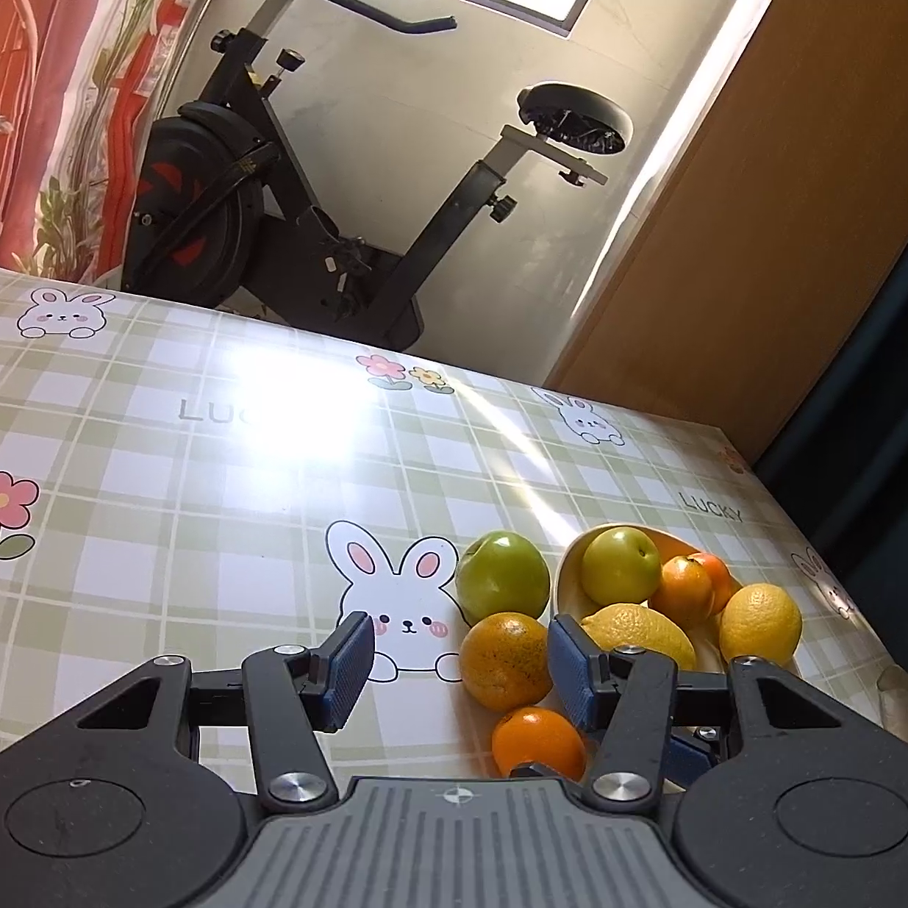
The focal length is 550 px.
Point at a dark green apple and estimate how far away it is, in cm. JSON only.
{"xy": [501, 574], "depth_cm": 24.5}
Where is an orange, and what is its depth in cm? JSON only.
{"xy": [529, 733], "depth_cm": 19.0}
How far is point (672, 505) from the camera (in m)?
0.447
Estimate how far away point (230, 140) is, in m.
0.829
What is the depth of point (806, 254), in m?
0.523
